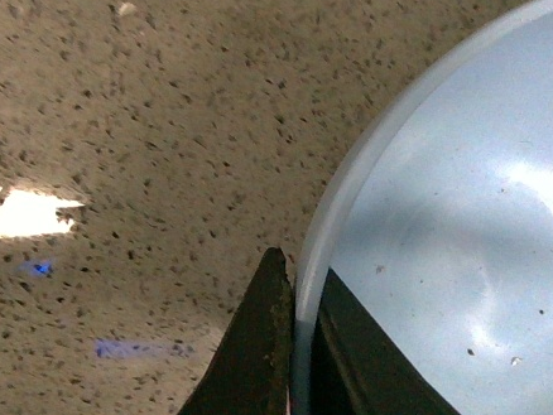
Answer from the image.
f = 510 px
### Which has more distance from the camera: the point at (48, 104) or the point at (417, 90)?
The point at (48, 104).

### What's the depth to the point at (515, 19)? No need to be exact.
8 centimeters.

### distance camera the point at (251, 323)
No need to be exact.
8 centimeters.

